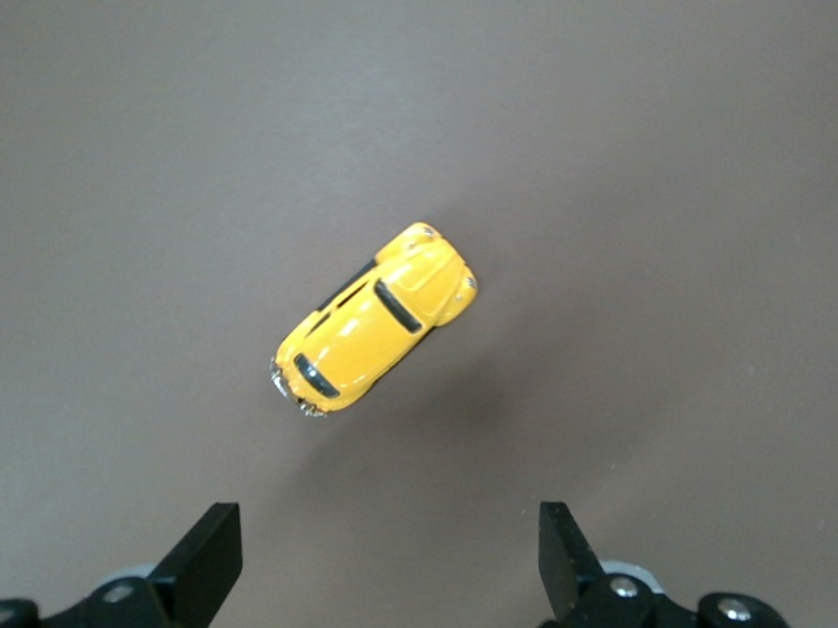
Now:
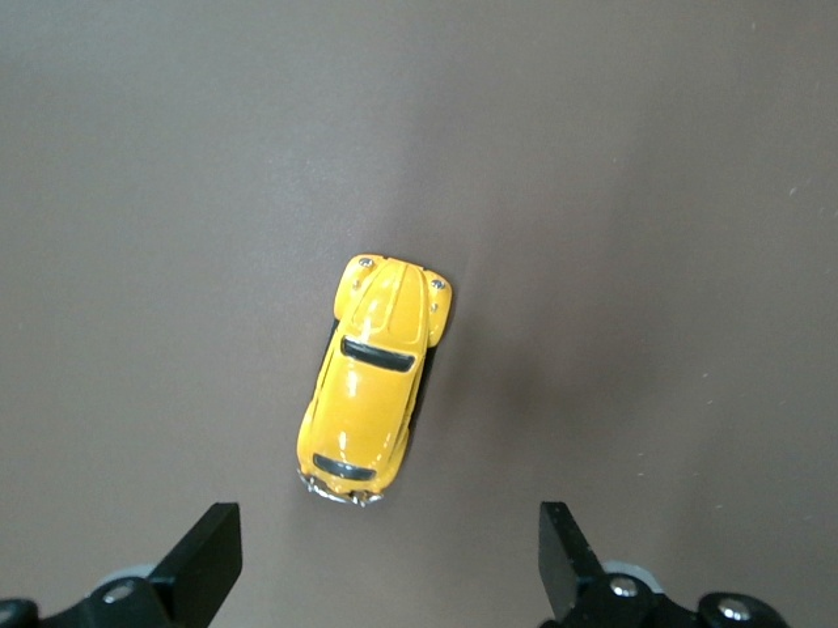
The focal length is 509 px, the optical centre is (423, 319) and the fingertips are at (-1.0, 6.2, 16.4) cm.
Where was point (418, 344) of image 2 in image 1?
[429, 318]
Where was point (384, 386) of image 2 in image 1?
[388, 333]
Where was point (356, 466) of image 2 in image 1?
[327, 380]
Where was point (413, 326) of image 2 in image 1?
[434, 302]
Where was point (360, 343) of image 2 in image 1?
[388, 290]
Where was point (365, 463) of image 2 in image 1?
[334, 383]
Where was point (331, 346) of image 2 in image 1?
[364, 279]
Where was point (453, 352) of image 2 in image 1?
[447, 338]
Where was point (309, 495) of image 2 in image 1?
[268, 382]
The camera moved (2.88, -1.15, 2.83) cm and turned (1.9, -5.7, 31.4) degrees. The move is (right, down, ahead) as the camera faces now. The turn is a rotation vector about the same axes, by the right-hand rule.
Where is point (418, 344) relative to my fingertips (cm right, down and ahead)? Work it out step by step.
Same point in image 1: (429, 318)
Lens distortion: small
With the camera's turn undone = (429, 318) rotated by (-1.9, 5.7, -31.4) degrees = (480, 318)
Disparity in x = 480 - 418 = 62 px
Pixels from centre = 480 - 423 = 57 px
Depth = (focal length * move right - pixels from centre * move ahead) / disparity = (509 * 2.88 - 57 * 2.83) / 62 = (1465.92 - 161.31) / 62 = 1304.61 / 62 = 21.0 cm
Right of the camera = (x - centre x) * depth / focal length = (418 - 423) * 21.0 / 509 = -0.2 cm
Down from the camera = (y - centre y) * depth / focal length = (344 - 319) * 21.0 / 509 = 1.0 cm
From the fingertips = (right, down, depth) - fingertips = (-0.2, 1.0, 21.0) - (-1.0, 6.2, 16.4) = (0.8, -5.2, 4.6) cm
Would the fingertips close on that exact spot? no
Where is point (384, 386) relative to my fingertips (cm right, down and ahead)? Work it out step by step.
Same point in image 1: (388, 333)
Lens distortion: small
With the camera's turn undone = (388, 333) rotated by (-1.9, 5.7, -31.4) degrees = (453, 352)
Disparity in x = 453 - 384 = 69 px
Pixels from centre = 453 - 423 = 30 px
Depth = (focal length * move right - pixels from centre * move ahead) / disparity = (509 * 2.88 - 30 * 2.83) / 69 = (1465.92 - 84.9) / 69 = 1381.02 / 69 = 20.0 cm
Right of the camera = (x - centre x) * depth / focal length = (384 - 423) * 20.0 / 509 = -1.5 cm
Down from the camera = (y - centre y) * depth / focal length = (386 - 319) * 20.0 / 509 = 2.6 cm
From the fingertips = (right, down, depth) - fingertips = (-1.5, 2.6, 20.0) - (-1.0, 6.2, 16.4) = (-0.5, -3.6, 3.6) cm
Would the fingertips close on that exact spot? no
